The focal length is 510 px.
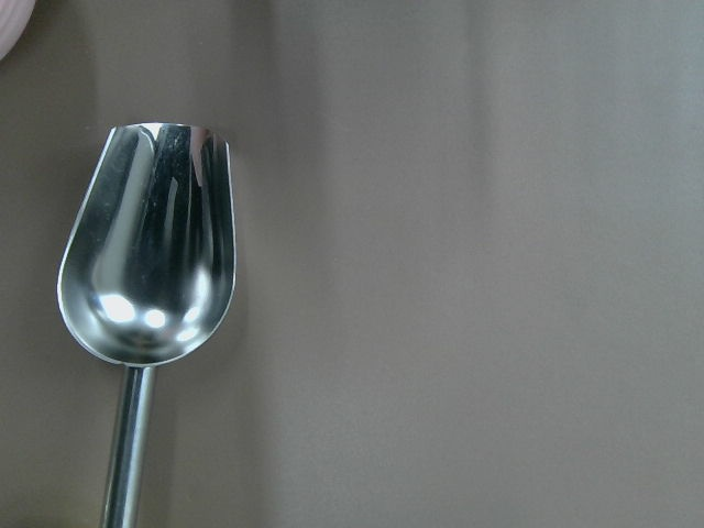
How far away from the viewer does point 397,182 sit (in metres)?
0.326

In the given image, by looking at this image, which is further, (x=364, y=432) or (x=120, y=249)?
(x=364, y=432)

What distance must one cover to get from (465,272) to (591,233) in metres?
0.086

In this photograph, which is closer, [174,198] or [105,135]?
[174,198]

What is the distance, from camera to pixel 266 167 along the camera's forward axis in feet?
1.061

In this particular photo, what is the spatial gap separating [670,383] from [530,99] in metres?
0.209

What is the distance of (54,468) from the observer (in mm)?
327

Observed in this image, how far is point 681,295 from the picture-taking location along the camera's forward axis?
13.15 inches

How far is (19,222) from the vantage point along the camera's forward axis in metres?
0.320

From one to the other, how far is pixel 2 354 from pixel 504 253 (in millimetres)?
328

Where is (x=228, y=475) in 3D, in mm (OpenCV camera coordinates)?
(-81, 139, 330)

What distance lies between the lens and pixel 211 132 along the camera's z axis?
1.023ft

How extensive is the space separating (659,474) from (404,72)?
31.5 cm

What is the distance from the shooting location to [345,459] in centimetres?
33.2

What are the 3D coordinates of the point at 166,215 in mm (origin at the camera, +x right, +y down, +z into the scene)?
(-108, -27, 294)

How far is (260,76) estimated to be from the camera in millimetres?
321

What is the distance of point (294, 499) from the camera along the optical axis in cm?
33.2

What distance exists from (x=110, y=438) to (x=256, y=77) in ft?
0.817

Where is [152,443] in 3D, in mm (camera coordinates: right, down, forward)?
(-130, 117, 328)

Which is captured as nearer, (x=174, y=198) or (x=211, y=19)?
(x=174, y=198)

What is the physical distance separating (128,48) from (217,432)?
0.250m
